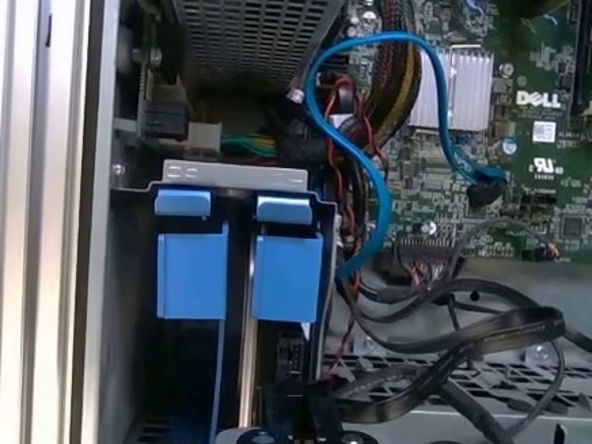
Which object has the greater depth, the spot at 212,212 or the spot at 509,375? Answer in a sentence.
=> Of the pair the spot at 212,212 and the spot at 509,375, the one farther out is the spot at 509,375.
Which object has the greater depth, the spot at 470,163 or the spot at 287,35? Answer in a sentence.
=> Of the pair the spot at 470,163 and the spot at 287,35, the one farther out is the spot at 470,163.
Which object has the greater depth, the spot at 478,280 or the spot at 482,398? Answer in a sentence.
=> Of the pair the spot at 478,280 and the spot at 482,398, the one farther out is the spot at 478,280.
